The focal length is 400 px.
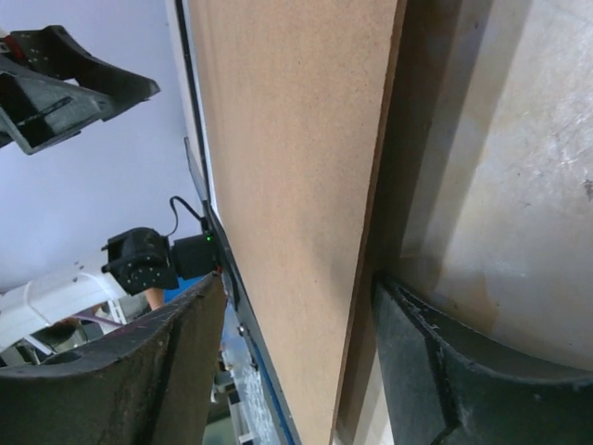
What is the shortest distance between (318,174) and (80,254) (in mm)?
872

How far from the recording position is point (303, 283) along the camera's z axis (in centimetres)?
22.1

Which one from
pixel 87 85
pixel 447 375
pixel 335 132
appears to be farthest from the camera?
pixel 87 85

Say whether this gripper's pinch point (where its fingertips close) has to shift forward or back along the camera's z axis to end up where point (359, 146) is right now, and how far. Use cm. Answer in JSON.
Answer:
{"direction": "back", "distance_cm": 3.0}

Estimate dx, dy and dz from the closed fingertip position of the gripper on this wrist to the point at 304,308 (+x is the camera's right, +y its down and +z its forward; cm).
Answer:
(0.4, 2.8, 8.4)

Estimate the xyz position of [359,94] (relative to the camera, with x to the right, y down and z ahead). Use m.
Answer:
(0.018, -0.036, 0.111)

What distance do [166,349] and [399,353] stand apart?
5.0cm

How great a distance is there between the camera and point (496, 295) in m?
0.09

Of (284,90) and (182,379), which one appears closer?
(182,379)

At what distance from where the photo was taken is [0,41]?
364mm

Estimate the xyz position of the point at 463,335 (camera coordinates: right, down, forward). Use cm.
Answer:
(3.8, 2.5, 8.8)

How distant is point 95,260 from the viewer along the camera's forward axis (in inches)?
21.73

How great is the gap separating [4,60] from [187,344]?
0.36m

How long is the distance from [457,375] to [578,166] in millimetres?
42

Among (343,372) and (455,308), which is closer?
(455,308)

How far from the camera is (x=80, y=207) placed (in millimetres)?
821

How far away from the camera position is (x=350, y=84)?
114 mm

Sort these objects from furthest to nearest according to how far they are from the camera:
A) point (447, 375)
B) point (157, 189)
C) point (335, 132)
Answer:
1. point (157, 189)
2. point (335, 132)
3. point (447, 375)

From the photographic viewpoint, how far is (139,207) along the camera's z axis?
2.863ft

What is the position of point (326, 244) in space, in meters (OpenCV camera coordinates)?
(0.013, 0.009, 0.168)

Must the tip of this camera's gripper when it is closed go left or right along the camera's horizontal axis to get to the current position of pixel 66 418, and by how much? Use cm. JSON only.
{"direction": "left", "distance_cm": 2.9}

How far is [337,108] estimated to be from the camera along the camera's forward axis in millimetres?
125

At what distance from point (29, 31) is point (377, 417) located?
0.45 m

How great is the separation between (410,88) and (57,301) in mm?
565

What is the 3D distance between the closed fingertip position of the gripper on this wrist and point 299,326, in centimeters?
11.3

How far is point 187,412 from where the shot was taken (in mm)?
86

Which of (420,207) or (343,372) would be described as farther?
(343,372)
